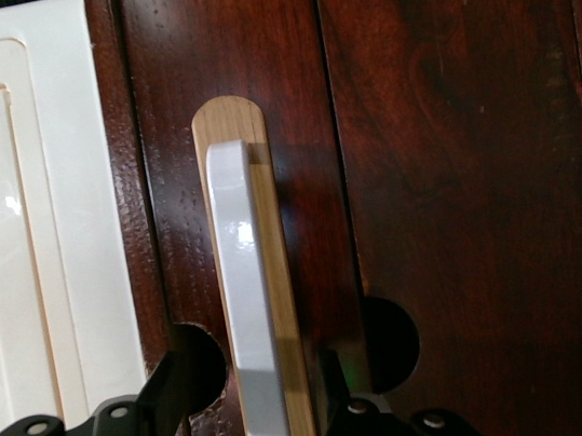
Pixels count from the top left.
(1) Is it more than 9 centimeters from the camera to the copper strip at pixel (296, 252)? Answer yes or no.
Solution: No copper strip visible.
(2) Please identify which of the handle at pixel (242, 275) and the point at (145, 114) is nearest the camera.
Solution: The handle at pixel (242, 275).
